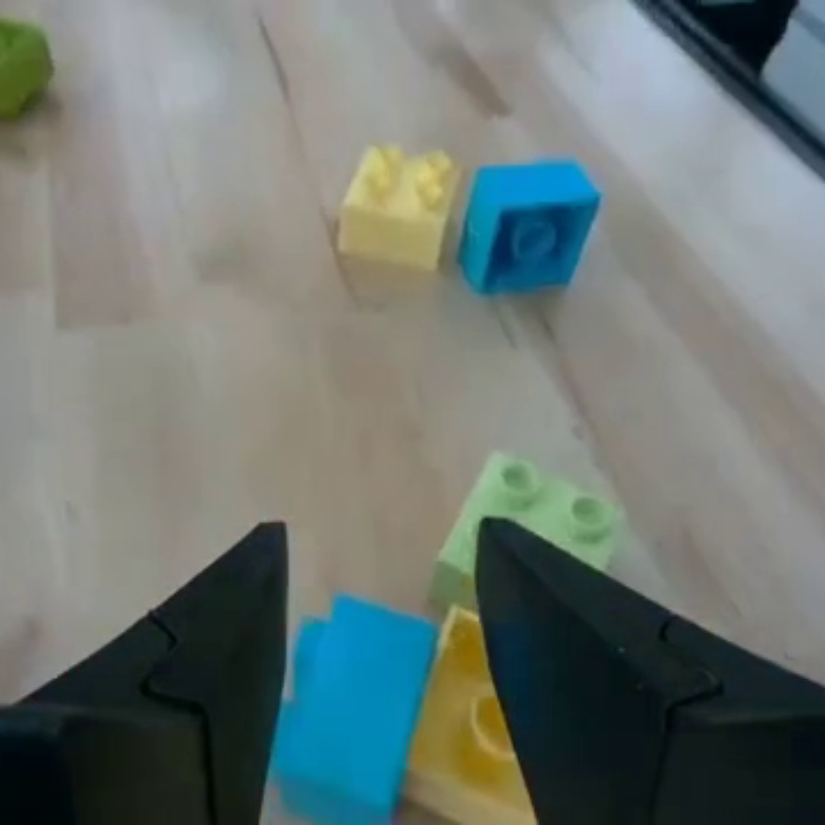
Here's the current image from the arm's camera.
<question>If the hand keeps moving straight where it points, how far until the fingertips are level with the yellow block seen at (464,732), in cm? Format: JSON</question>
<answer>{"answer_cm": 0.7}</answer>
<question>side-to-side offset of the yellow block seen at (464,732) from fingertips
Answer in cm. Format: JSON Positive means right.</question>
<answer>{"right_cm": 1.5}</answer>
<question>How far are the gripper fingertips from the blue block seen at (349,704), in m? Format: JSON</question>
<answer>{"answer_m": 0.032}</answer>
